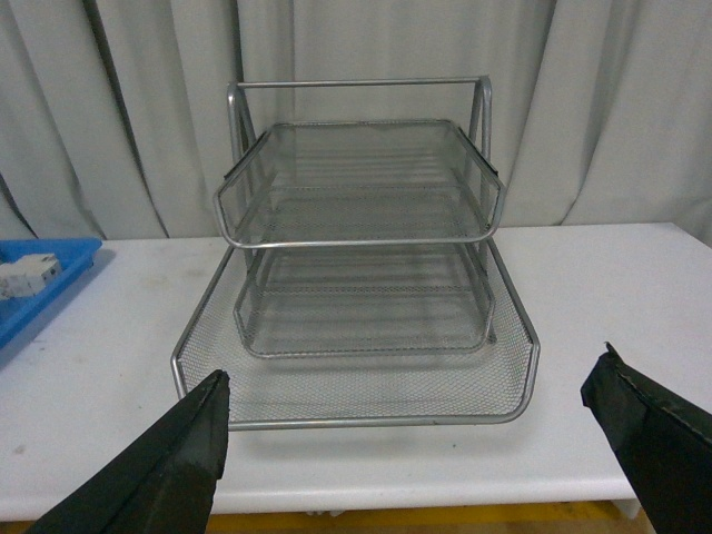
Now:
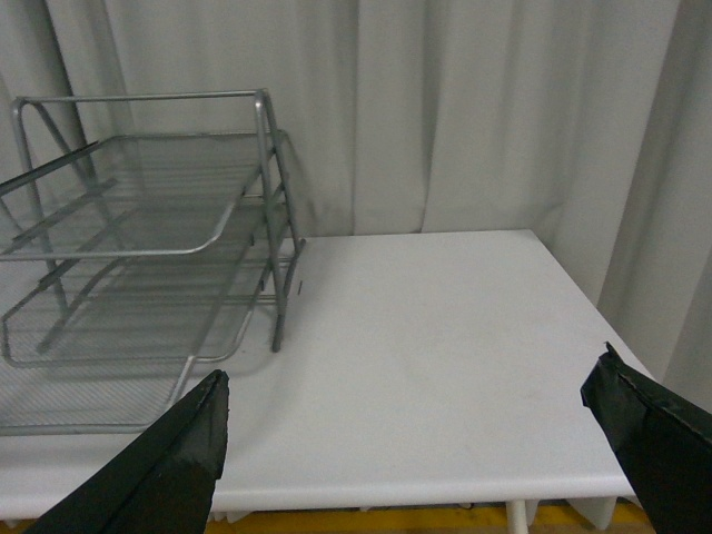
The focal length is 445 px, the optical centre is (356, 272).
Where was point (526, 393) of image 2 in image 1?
hidden
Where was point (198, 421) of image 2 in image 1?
on the gripper
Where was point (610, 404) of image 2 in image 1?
on the gripper
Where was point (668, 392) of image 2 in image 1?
on the gripper
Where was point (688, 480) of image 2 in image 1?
on the gripper
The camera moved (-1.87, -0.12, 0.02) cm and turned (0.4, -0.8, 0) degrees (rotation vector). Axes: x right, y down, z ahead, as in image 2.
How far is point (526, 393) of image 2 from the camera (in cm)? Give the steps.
Same point in image 1: hidden, so can't triangulate
Estimated depth ~ 43.9 cm
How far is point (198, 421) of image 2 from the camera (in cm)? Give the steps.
Same point in image 1: it moves with the camera, so can't triangulate
Estimated depth ~ 8.3 cm
